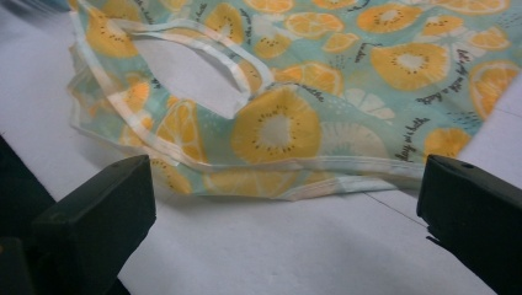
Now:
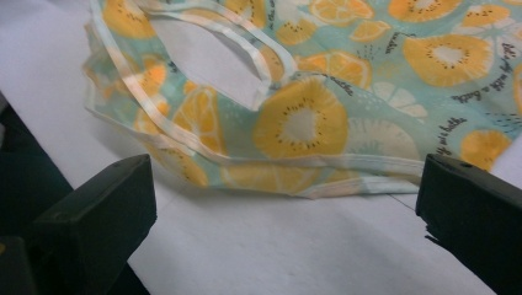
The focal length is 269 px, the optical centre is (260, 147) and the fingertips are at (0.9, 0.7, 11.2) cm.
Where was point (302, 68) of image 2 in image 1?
[278, 79]
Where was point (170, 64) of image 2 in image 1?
[153, 80]
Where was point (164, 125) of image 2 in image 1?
[148, 139]
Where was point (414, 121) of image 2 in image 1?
[381, 122]
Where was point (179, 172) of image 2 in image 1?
[163, 182]
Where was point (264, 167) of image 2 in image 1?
[244, 173]
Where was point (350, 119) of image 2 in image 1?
[322, 124]
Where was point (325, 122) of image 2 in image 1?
[299, 127]
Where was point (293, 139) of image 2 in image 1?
[269, 144]
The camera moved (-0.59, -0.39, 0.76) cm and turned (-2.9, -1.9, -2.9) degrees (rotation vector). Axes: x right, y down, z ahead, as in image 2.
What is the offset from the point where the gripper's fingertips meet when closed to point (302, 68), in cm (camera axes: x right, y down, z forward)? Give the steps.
Same point in image 1: (278, 79)
Lens distortion: small
With the camera's turn undone = (278, 79) rotated by (2.9, 1.9, 2.9) degrees = (291, 65)
Parallax in x = 291 - 302 = -11 px
Pixels from centre = 291 - 260 = 31 px
Depth = (focal length * move right - pixels from centre * move ahead) / parallax = (269 * (-0.59) - 31 * 0.76) / (-11) = (-158.71 - 23.56) / (-11) = -182.27 / (-11) = 16.6 cm
Right of the camera = (x - centre x) * depth / focal length = (302 - 260) * 16.6 / 269 = 2.6 cm
Down from the camera = (y - centre y) * depth / focal length = (68 - 147) * 16.6 / 269 = -4.9 cm
Offset = (right, down, depth) - fingertips = (2.6, -4.9, 16.6) - (0.9, 0.7, 11.2) = (1.7, -5.6, 5.4) cm
If I closed now, would that point be between the fingertips? no
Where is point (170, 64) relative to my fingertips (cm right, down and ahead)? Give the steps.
Same point in image 1: (153, 80)
Lens distortion: small
With the camera's turn undone = (153, 80) rotated by (2.9, 1.9, 2.9) degrees = (166, 61)
Parallax in x = 166 - 170 = -4 px, too small to triangulate
Depth ≈ 19.5 cm
Right of the camera = (x - centre x) * depth / focal length = (170 - 260) * 19.5 / 269 = -6.5 cm
Down from the camera = (y - centre y) * depth / focal length = (64 - 147) * 19.5 / 269 = -6.0 cm
Offset = (right, down, depth) - fingertips = (-6.5, -6.0, 19.5) - (0.9, 0.7, 11.2) = (-7.4, -6.7, 8.3) cm
If I closed now, would that point be between the fingertips? no
